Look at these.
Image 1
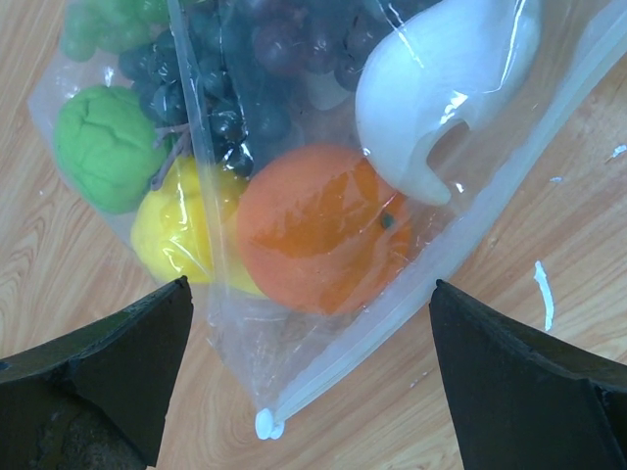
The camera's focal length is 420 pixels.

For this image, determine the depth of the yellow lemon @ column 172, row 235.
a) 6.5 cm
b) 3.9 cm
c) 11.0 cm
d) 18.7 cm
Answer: d)
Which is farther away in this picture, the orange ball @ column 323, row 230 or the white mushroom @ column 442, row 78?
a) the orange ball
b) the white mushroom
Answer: a)
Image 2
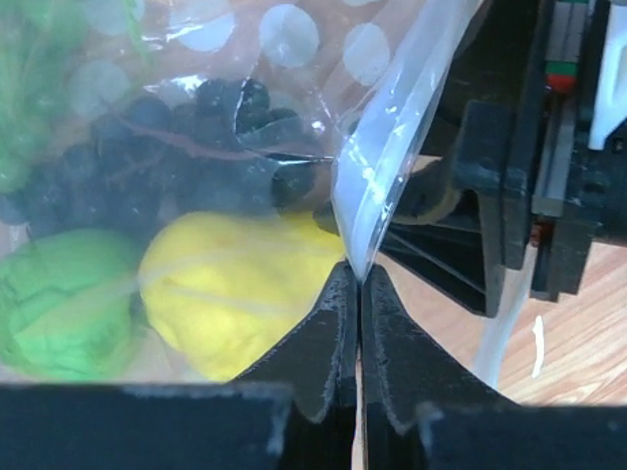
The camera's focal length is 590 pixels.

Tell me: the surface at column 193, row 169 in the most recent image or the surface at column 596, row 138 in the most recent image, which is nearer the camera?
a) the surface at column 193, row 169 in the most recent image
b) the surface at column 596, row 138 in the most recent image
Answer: b)
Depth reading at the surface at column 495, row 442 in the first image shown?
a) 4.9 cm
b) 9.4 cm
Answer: b)
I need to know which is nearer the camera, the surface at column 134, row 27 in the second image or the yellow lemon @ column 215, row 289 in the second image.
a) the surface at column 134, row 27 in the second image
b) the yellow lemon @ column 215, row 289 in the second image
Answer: b)
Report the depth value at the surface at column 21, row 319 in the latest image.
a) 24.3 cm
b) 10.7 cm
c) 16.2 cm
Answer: a)
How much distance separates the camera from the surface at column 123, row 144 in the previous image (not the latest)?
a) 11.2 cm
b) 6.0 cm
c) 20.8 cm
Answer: c)
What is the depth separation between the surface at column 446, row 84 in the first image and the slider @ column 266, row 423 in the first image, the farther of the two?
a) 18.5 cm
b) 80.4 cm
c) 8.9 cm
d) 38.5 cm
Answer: c)
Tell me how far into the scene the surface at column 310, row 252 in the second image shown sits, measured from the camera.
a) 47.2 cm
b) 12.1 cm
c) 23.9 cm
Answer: c)
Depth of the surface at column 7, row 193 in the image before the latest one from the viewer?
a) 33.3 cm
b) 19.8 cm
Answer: a)
